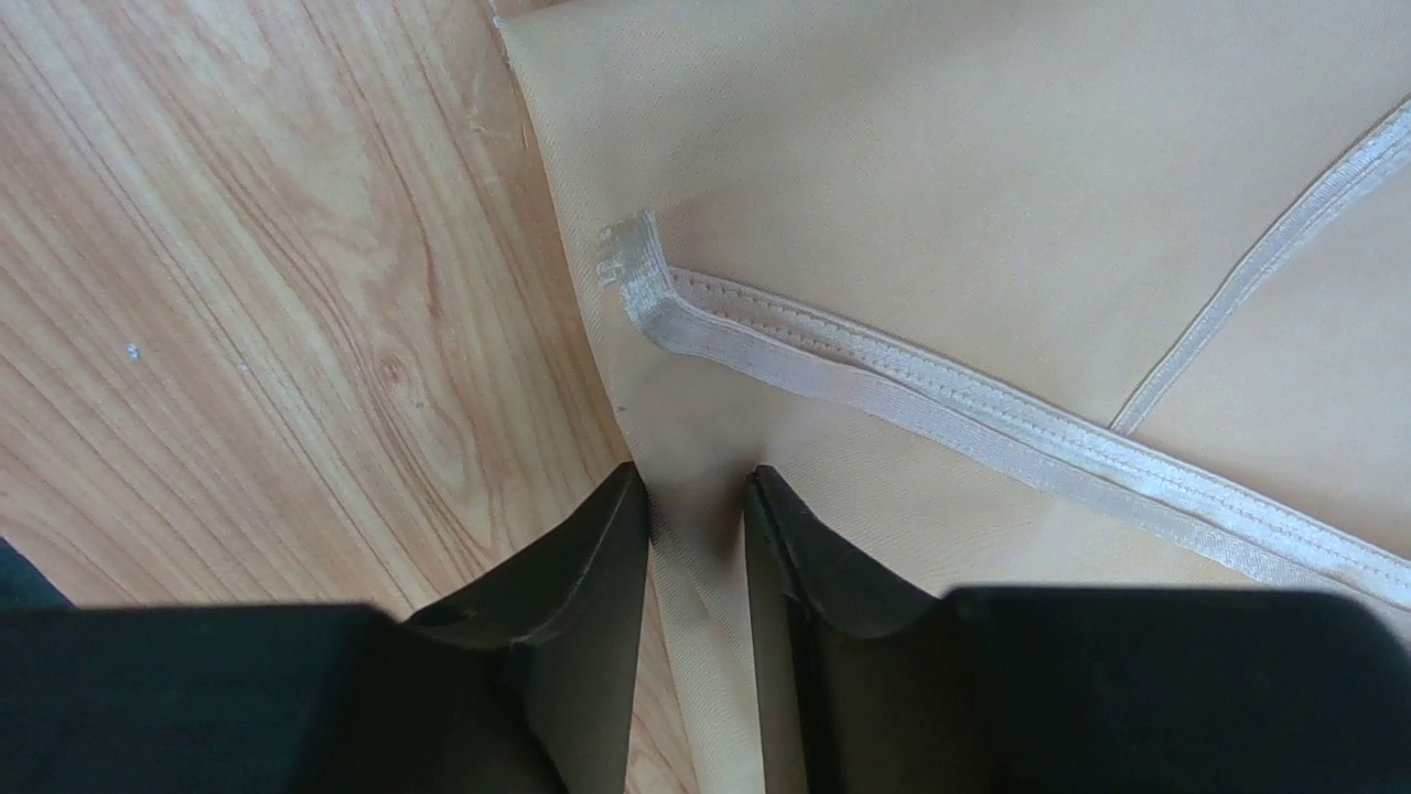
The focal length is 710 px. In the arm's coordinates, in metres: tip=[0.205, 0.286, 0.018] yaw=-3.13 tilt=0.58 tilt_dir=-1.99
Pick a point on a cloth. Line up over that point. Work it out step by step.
Cloth: pixel (997, 174)
Going straight down, the gripper lands at: (693, 476)
Gap right in the picture ≈ 0.064 m
Gap up in the picture ≈ 0.058 m
Picture right, in the arm's axes = (cos(yaw), sin(yaw)) = (cos(-3.13), sin(-3.13)) = (-1.000, -0.012)
Picture up, in the arm's axes = (-sin(yaw), cos(yaw)) = (0.012, -1.000)
Move = gap right · picture right + gap up · picture up = 0.064 · (-1.000, -0.012) + 0.058 · (0.012, -1.000) = (-0.063, -0.059) m
Goal = tip + move = (0.205, 0.286) + (-0.063, -0.059) = (0.142, 0.227) m
Length of the move = √((-0.063)² + (-0.059)²) = 0.086 m
Lined up before moving (within 0.02 m)? 0.086 ≥ 0.02, so no
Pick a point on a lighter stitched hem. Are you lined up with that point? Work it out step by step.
Lighter stitched hem: pixel (800, 349)
Going straight down, the gripper lands at: (693, 476)
Gap right in the picture ≈ 0.023 m
Gap up in the picture ≈ 0.026 m
Picture right, in the arm's axes = (cos(yaw), sin(yaw)) = (cos(-3.13), sin(-3.13)) = (-1.000, -0.012)
Picture up, in the arm's axes = (-sin(yaw), cos(yaw)) = (0.012, -1.000)
Move = gap right · picture right + gap up · picture up = 0.023 · (-1.000, -0.012) + 0.026 · (0.012, -1.000) = (-0.023, -0.026) m
Goal = tip + move = (0.205, 0.286) + (-0.023, -0.026) = (0.182, 0.260) m
Length of the move = √((-0.023)² + (-0.026)²) = 0.035 m
Lined up (within 0.02 m)? 0.035 ≥ 0.02, so no
